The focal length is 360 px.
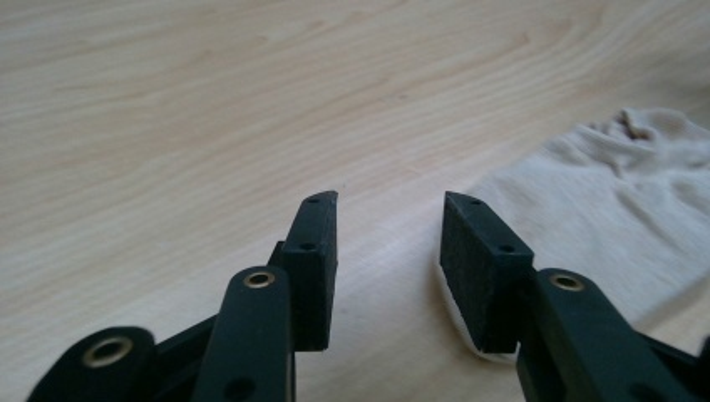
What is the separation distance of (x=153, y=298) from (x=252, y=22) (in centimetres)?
23.3

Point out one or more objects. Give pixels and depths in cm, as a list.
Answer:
- sock [610, 193]: 17.6 cm

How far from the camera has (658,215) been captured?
16.7 cm

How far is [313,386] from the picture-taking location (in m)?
0.128

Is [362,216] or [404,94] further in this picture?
[404,94]

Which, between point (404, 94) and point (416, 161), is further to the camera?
point (404, 94)

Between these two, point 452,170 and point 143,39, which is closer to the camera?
point 452,170

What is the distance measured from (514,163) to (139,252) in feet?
0.618

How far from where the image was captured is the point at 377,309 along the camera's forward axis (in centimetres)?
14.6

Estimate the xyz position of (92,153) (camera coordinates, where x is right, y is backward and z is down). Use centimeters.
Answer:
(-14.2, -19.6, -2.6)

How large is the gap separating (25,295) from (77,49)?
7.80 inches

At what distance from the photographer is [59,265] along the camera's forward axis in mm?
154

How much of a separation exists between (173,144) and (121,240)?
2.45 inches

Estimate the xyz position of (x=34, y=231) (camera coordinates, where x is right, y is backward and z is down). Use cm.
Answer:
(-14.6, -16.4, 1.4)

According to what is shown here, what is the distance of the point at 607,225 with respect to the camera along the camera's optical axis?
0.166m

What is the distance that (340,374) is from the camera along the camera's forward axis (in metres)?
0.130

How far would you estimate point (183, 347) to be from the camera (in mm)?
64

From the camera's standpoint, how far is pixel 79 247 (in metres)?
0.160
